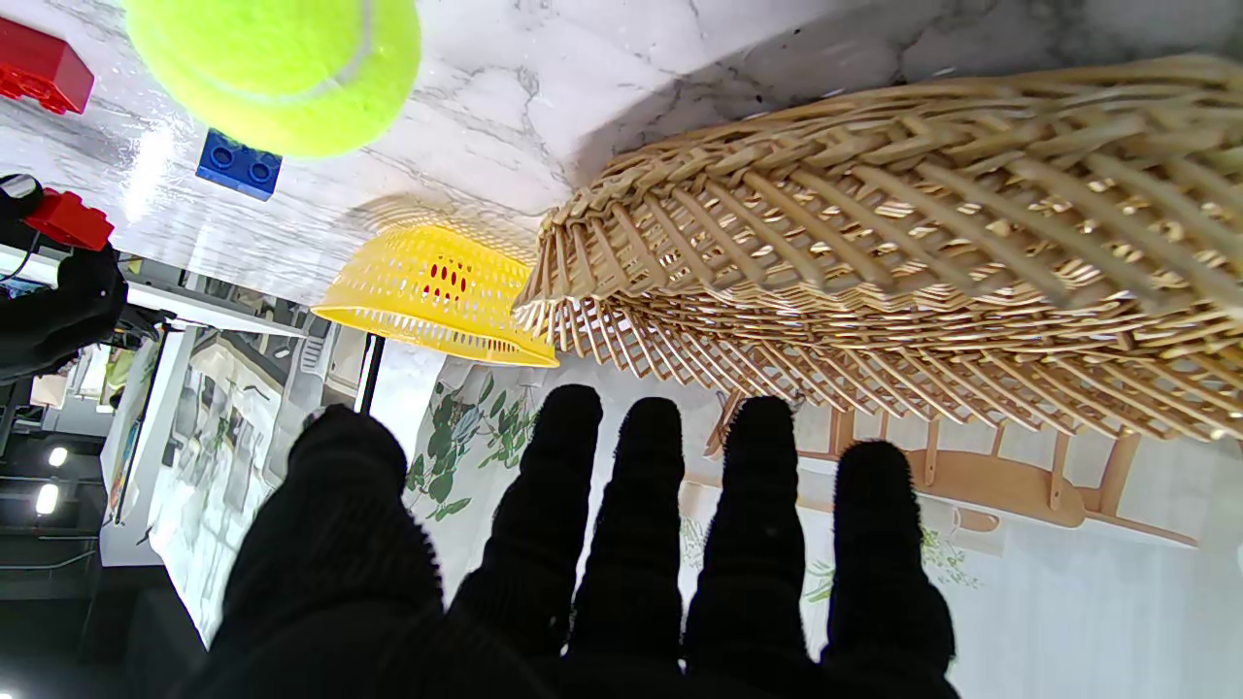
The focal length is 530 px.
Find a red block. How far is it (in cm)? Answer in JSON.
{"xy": [45, 74], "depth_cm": 21.7}
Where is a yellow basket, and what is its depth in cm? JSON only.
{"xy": [424, 287], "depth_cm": 33.2}
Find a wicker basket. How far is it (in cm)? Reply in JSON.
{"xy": [938, 249], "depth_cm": 11.8}
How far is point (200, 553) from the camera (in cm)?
204.4
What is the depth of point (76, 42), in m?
0.22
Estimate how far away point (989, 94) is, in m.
0.13
